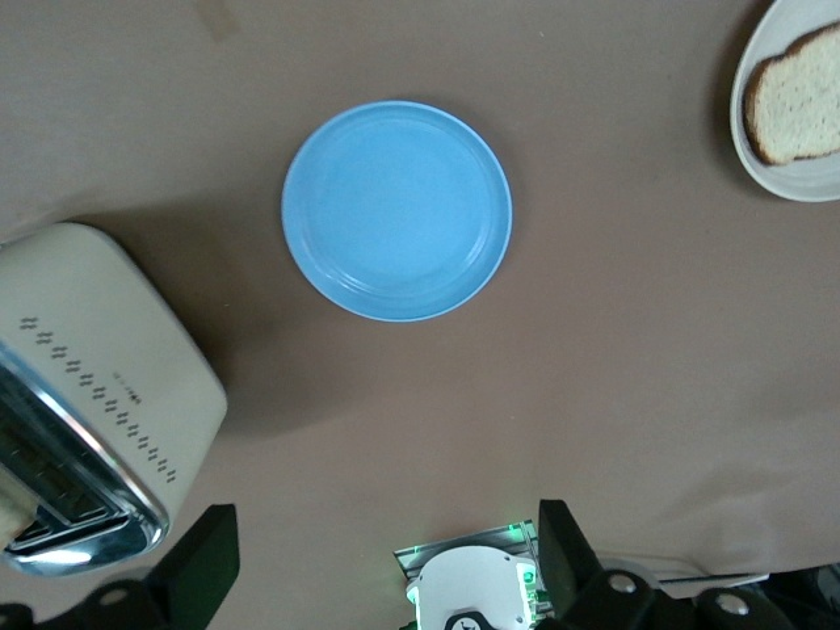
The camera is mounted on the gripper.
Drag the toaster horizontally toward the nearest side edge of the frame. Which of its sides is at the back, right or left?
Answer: right
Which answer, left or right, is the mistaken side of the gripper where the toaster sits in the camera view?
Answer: right
